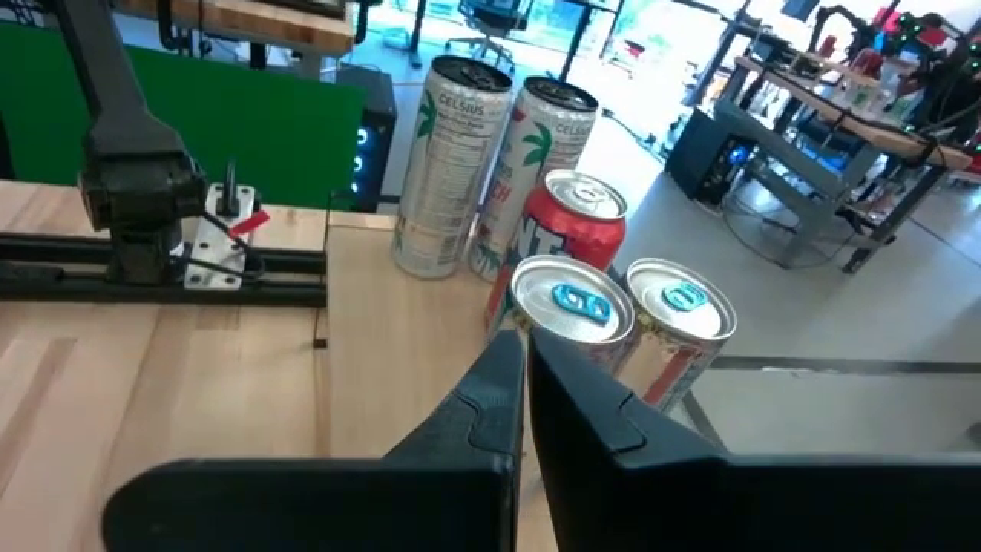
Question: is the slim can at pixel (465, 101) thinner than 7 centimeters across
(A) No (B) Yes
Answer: B

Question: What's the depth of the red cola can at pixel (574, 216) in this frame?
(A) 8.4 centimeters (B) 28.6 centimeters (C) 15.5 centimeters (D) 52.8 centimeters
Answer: B

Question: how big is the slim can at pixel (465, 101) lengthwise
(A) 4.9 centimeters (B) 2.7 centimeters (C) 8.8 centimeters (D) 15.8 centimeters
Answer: D

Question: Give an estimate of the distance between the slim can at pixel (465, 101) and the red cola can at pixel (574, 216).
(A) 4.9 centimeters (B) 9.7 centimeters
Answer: B

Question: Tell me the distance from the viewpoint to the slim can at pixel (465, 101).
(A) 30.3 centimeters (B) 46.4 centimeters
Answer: A

